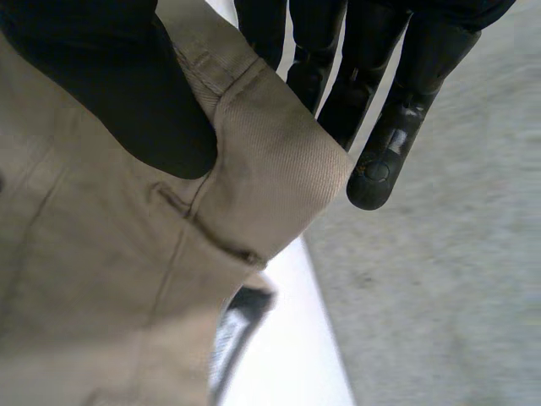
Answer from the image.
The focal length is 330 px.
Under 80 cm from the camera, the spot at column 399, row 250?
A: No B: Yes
B
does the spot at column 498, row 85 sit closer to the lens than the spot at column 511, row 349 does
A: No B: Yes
A
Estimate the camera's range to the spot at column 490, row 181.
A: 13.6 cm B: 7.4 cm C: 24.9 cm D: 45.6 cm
D
